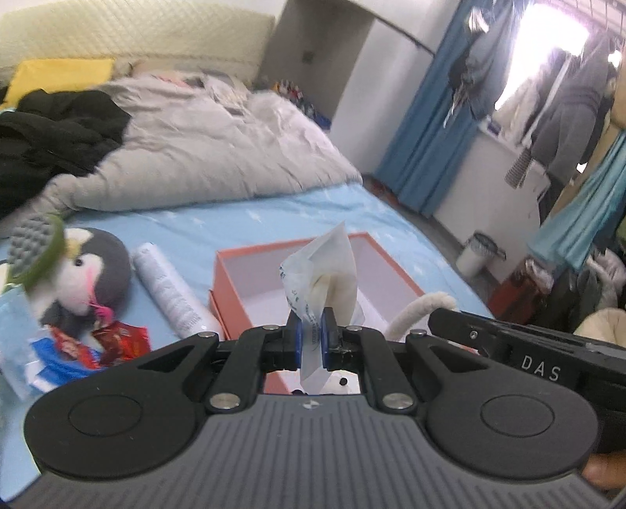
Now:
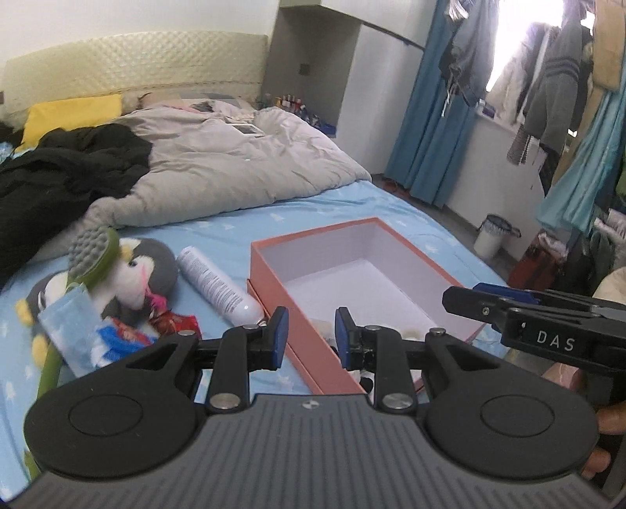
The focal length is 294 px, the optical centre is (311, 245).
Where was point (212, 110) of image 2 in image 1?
[203, 86]
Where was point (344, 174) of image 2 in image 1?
[334, 173]
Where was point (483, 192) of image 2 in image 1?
[473, 208]
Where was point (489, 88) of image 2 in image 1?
[498, 105]
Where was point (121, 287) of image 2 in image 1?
[64, 290]
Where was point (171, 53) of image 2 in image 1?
[172, 22]
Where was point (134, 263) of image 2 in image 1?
[80, 262]
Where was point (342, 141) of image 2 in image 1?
[336, 136]
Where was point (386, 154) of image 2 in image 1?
[379, 155]
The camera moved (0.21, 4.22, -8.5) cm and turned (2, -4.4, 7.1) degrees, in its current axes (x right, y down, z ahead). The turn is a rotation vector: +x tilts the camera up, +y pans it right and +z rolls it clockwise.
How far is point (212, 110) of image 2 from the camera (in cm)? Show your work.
Same point in image 1: (203, 86)
Lens distortion: too large to triangulate
Depth by eye: about 123.9 cm
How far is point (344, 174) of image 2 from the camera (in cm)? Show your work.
Same point in image 1: (334, 173)
Lens distortion: small
With the camera's turn undone = (334, 173) rotated by (-2, 4.4, -7.1) degrees = (348, 180)
Disparity in y = 180 - 174 = 6 px, too small to triangulate
Depth by eye: about 103.7 cm
